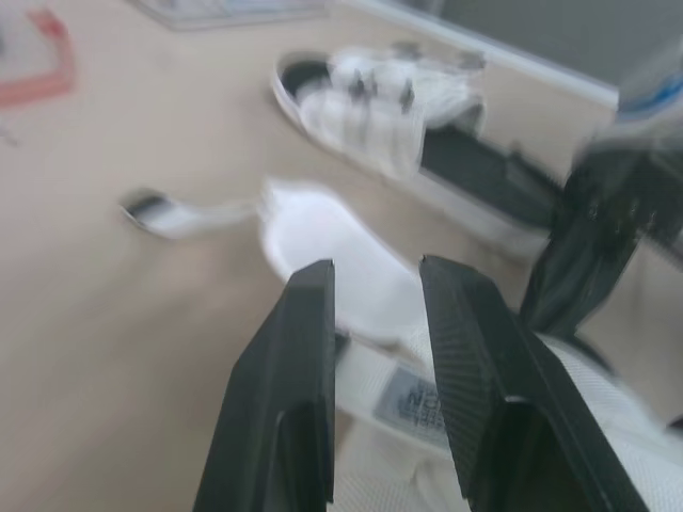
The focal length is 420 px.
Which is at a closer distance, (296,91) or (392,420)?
(392,420)

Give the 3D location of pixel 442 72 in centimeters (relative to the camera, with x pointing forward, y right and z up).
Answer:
(32.9, 7.5, 13.9)

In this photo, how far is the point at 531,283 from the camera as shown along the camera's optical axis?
0.224 metres

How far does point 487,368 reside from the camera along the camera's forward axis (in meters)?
0.062

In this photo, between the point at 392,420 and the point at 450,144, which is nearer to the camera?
the point at 392,420

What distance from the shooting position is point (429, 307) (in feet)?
0.297

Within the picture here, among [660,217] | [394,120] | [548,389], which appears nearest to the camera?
[548,389]

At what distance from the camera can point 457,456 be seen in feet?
0.240

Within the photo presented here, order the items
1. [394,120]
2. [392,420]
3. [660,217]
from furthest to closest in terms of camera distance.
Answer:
[394,120], [660,217], [392,420]

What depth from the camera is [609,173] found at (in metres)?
0.214

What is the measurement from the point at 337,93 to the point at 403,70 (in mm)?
55

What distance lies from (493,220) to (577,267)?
7.7 centimetres

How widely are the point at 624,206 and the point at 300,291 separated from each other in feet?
0.636

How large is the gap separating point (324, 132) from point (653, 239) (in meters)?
0.221

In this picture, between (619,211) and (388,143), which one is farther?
(388,143)

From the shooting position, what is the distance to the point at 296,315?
0.236 feet

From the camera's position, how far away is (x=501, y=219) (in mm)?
278

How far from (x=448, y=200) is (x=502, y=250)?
5.0cm

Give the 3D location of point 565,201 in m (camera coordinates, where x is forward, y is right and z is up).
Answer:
(0.239, 0.124, 0.028)

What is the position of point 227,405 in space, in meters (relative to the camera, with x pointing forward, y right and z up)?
(0.062, -0.017, -0.023)

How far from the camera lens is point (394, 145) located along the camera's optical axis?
0.977 ft

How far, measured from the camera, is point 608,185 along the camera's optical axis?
212mm

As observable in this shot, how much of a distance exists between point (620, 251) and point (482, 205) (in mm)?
91
